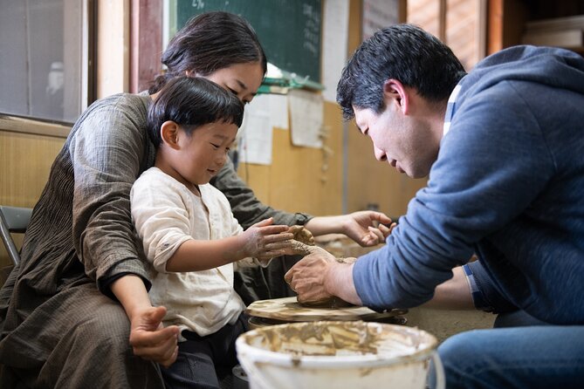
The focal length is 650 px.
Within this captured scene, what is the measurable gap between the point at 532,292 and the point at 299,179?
2.98 meters

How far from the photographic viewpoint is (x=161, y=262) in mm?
1755

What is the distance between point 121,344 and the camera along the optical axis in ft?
5.18

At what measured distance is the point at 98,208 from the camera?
1783mm

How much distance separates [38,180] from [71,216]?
0.66 meters

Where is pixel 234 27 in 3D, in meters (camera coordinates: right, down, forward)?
(-0.21, -0.61, 2.37)

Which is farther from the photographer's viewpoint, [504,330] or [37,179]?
[37,179]

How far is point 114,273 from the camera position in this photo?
164 cm

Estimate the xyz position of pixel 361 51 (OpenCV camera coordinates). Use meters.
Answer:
(0.20, -0.41, 1.86)

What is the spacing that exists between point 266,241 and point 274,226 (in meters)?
0.04

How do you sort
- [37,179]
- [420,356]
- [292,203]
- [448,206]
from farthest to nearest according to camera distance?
1. [292,203]
2. [37,179]
3. [448,206]
4. [420,356]

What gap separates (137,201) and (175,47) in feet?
2.50

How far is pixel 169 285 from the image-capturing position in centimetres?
190

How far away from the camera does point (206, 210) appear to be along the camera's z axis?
210 centimetres

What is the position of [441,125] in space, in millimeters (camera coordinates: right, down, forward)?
(415, -193, 1808)

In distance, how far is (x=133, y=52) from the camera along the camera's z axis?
119 inches

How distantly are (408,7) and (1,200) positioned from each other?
497cm

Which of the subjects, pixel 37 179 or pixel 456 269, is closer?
pixel 456 269

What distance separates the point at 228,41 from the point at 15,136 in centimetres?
90

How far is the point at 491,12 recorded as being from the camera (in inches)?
295

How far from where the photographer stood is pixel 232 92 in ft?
7.70

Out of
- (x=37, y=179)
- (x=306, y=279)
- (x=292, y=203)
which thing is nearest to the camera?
(x=306, y=279)

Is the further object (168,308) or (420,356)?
(168,308)
